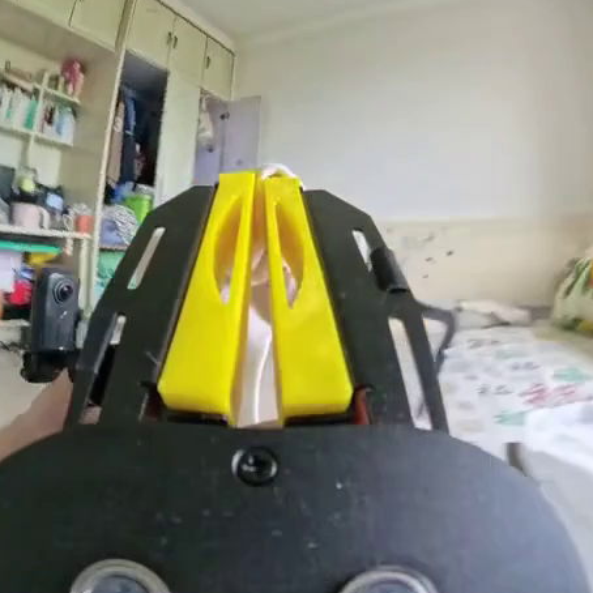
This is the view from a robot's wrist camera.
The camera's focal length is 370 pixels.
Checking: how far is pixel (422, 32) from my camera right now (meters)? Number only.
2.81
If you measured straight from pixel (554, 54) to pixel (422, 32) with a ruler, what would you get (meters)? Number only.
1.30
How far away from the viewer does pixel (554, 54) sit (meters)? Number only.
2.29
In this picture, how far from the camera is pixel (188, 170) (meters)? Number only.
3.56
